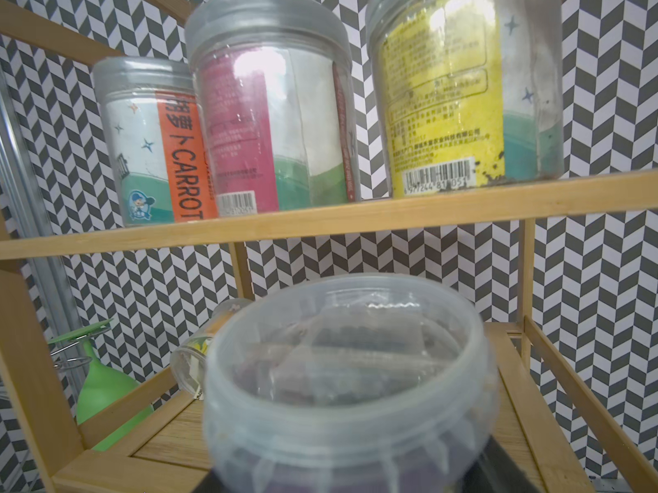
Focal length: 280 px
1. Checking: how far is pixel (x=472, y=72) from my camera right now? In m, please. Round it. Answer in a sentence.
The distance from the camera to pixel (x=472, y=72) is 0.10 meters.
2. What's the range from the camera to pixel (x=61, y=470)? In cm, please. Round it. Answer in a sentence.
Pixel (x=61, y=470) sits 18 centimeters from the camera.
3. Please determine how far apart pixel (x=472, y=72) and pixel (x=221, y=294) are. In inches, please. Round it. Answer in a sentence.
Pixel (x=221, y=294) lies at a distance from pixel (x=472, y=72) of about 18 inches.
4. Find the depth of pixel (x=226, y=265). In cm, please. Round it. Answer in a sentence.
Along the camera's viewing axis, pixel (x=226, y=265) is 46 centimeters out.
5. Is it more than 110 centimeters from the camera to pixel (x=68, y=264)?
No.
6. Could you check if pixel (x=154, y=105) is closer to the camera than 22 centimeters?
Yes.
